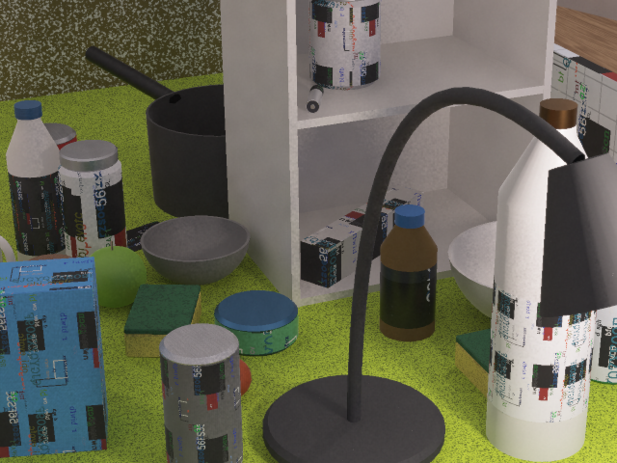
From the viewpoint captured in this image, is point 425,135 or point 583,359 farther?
point 425,135

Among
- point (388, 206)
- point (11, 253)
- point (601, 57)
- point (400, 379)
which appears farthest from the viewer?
point (601, 57)

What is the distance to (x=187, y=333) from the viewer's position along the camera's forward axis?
109.0cm

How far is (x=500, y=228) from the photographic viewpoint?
3.508 feet

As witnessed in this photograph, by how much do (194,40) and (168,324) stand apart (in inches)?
35.75

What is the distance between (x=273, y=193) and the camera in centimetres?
138.5

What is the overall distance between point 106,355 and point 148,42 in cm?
88.5

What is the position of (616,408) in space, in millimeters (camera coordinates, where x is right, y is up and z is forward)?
(285, -164, 1202)

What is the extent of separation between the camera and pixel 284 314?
51.22 inches

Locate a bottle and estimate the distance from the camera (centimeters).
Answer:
(35, 185), 144.2 centimeters

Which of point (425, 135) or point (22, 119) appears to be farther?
point (425, 135)

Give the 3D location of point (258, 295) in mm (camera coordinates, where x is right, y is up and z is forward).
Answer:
(-51, -66, 1340)

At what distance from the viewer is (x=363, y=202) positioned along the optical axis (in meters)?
1.623

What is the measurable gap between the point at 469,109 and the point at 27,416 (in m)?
0.696

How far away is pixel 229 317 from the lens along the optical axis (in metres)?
1.297

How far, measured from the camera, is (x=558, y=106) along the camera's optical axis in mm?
1031

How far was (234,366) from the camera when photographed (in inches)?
42.25

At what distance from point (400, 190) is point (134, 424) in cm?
49.3

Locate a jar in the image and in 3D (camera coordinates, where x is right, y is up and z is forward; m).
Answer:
(92,197), at (-0.234, 0.037, 1.404)
